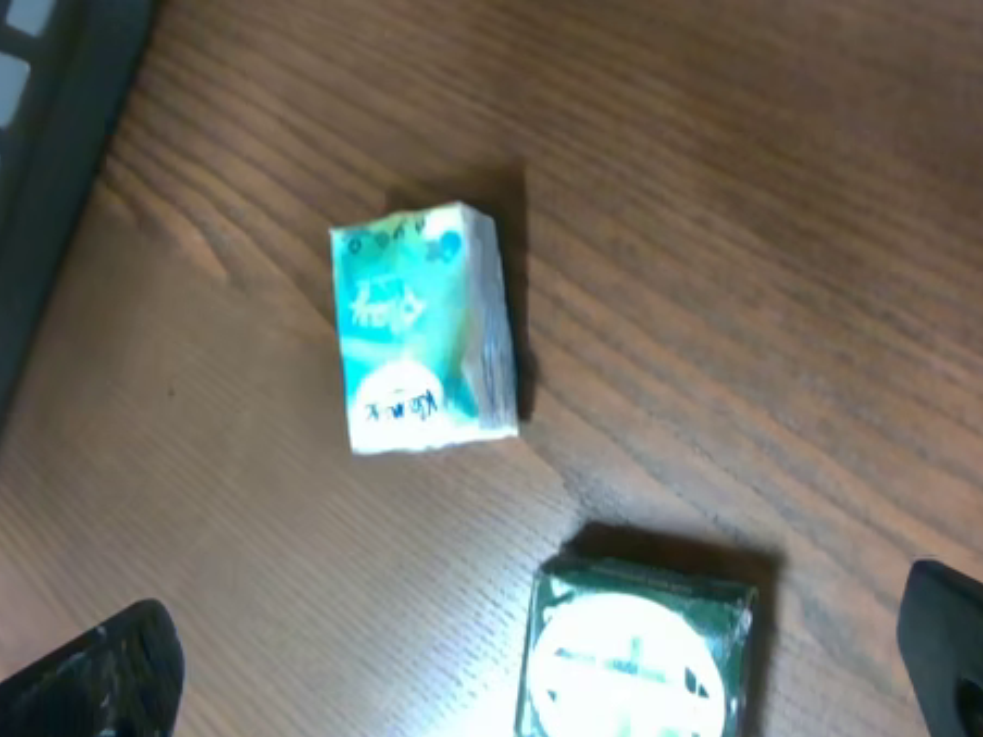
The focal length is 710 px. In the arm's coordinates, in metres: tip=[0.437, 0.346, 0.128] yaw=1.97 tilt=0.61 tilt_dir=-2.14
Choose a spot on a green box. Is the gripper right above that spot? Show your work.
Green box: at (636, 659)
Going straight down, the gripper lands at: (681, 525)
Offset right in the picture ≈ -0.009 m
Offset up in the picture ≈ -0.035 m
Picture right, in the arm's axes = (cos(yaw), sin(yaw)) = (cos(1.97), sin(1.97)) = (-0.389, 0.921)
Picture up, in the arm's axes = (-sin(yaw), cos(yaw)) = (-0.921, -0.389)
Move = offset right * picture right + offset up * picture up = -0.009 * (-0.389, 0.921) + (-0.035) * (-0.921, -0.389) = (0.036, 0.005) m
Target = tip + move = (0.437, 0.346) + (0.036, 0.005) = (0.473, 0.351) m
Distance to move = sqrt(0.036^2 + 0.005^2) = 0.036 m
Lined up (within 0.02 m)? 0.036 >= 0.02, so no
